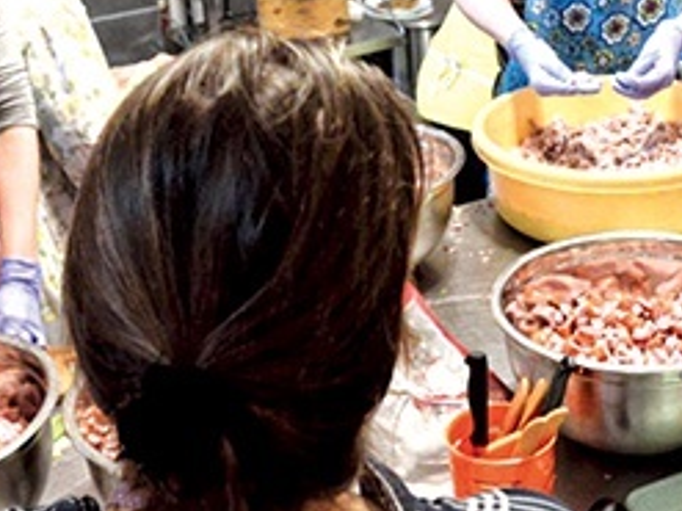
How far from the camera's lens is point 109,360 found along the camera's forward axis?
0.90 metres

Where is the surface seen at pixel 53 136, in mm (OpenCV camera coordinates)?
(-560, -233, 2567)

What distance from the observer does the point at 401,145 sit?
933mm

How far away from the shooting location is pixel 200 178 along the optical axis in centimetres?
86

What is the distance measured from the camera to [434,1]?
194 inches

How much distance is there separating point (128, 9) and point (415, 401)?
9.05ft

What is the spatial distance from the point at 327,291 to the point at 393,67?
3892mm

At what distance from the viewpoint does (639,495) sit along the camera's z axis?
1.68 meters

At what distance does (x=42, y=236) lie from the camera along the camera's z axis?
2560 mm

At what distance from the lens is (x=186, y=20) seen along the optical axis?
4.79 metres

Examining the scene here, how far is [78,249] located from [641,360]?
3.27ft

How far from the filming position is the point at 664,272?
1.94m

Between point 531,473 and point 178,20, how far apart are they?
359cm

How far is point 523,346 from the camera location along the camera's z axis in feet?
5.67

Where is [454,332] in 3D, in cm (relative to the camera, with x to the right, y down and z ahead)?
(18, 12, 209)

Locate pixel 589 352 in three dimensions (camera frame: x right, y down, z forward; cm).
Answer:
(34, 13, 174)

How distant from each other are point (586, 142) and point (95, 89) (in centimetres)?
97
